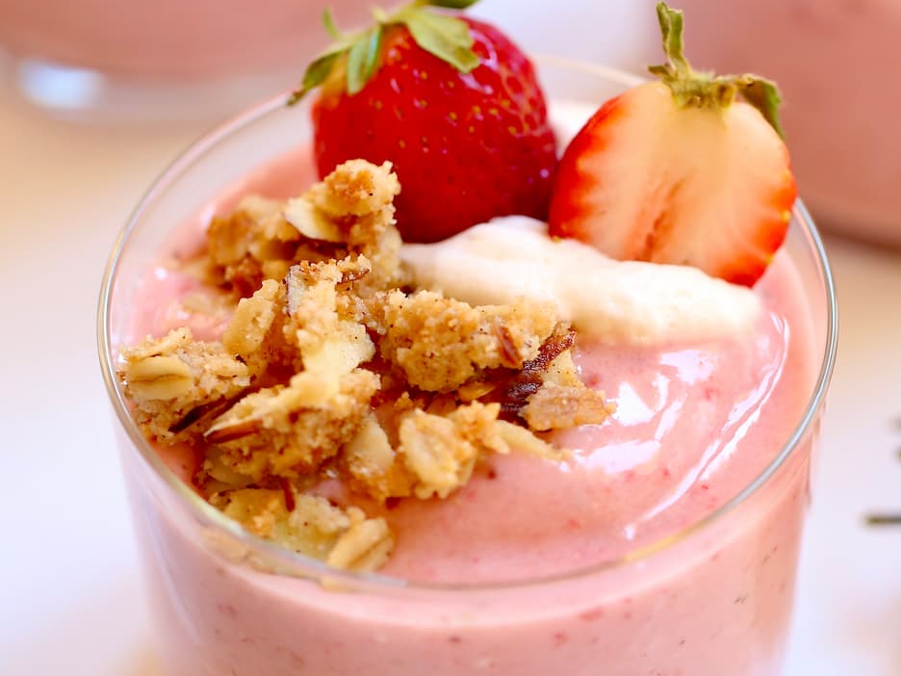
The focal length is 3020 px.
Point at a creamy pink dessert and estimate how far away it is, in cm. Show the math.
Location: (496, 571)
Endpoints: (106, 352), (776, 670)
Size in the image = √((776 − 106)² + (670 − 352)²) = 742 px
True size ≈ 8.2 cm
Distance from the camera = focal length × true size / size in the image = 3020 × 8.2 / 742 = 33.4 cm
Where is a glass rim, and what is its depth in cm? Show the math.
Location: (383, 580)
Endpoints: (103, 372), (804, 439)
Size in the image = √((804 − 103)² + (439 − 372)²) = 704 px
True size ≈ 7.5 cm
Distance from the camera = focal length × true size / size in the image = 3020 × 7.5 / 704 = 32.2 cm
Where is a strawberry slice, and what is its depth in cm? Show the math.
Location: (681, 169)
Endpoints: (556, 183), (788, 159)
Size in the image = √((788 − 556)² + (183 − 159)²) = 233 px
True size ≈ 2.6 cm
Distance from the camera = focal length × true size / size in the image = 3020 × 2.6 / 233 = 33.7 cm
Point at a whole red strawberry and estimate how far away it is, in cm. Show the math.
Location: (435, 114)
Endpoints: (327, 16), (543, 218)
Size in the image = √((543 − 327)² + (218 − 16)²) = 296 px
True size ≈ 3.4 cm
Distance from the camera = focal length × true size / size in the image = 3020 × 3.4 / 296 = 34.7 cm
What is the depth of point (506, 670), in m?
0.324
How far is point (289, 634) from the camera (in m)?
0.326
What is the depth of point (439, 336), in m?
0.329
